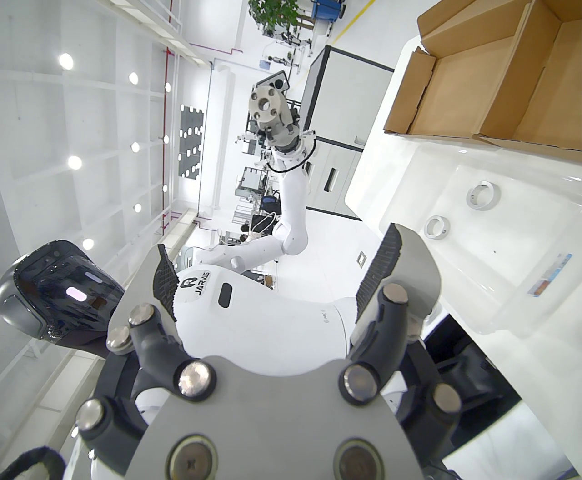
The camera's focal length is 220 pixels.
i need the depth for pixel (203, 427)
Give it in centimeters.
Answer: About 4.8 cm.
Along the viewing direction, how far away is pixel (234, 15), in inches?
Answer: Estimated at 179.3 in.
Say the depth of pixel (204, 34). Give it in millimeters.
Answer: Pixel (204, 34) sits about 4824 mm away.
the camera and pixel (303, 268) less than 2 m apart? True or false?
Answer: false
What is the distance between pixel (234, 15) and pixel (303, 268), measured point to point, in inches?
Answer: Around 224.4 in.
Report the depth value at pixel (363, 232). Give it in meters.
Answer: 2.273 m or so.
